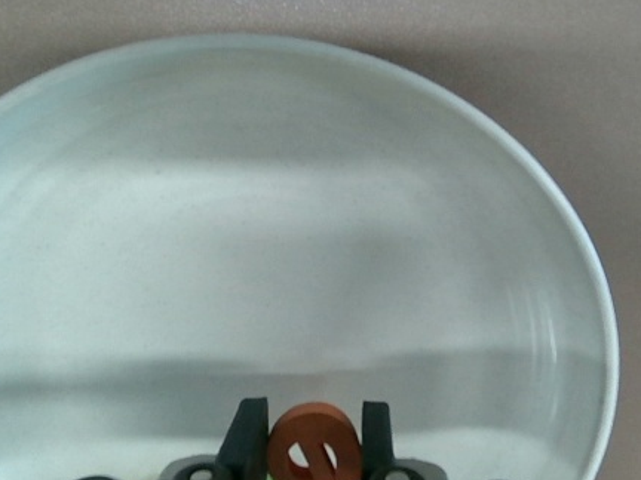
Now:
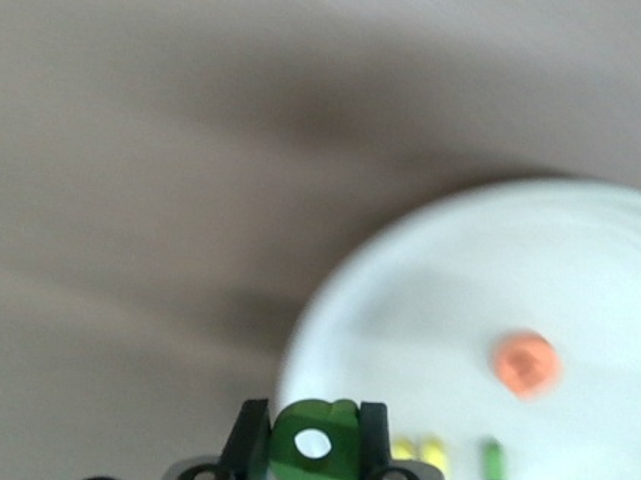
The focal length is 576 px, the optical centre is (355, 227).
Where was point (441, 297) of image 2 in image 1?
[74, 281]
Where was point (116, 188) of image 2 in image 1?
out of view
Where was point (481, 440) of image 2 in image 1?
hidden
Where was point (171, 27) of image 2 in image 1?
out of view
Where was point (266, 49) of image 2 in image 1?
out of view
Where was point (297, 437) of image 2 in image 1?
moved
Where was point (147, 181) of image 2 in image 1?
out of view
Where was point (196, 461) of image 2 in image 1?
on the gripper
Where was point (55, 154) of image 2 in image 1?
out of view
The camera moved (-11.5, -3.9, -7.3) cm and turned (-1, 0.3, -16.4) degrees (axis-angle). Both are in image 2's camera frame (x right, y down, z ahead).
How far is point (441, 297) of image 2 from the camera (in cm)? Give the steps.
Same point in image 1: (74, 281)
Lens distortion: small
Without the rotation = (74, 281) rotated by (1, -0.3, 16.4) degrees = (68, 189)
Parallax in x = 68 - 441 = -373 px
Pixels from centre = 68 - 355 = -287 px
Depth = (focal length * move right - pixels from centre * move ahead) / parallax = (576 * (-11.5) - (-287) * (-7.3)) / (-373) = (-6624 - 2095.1) / (-373) = -8719.1 / (-373) = 23.4 cm
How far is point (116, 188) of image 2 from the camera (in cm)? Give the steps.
Same point in image 1: out of view, so can't triangulate
Depth by eye ≈ 22.6 cm
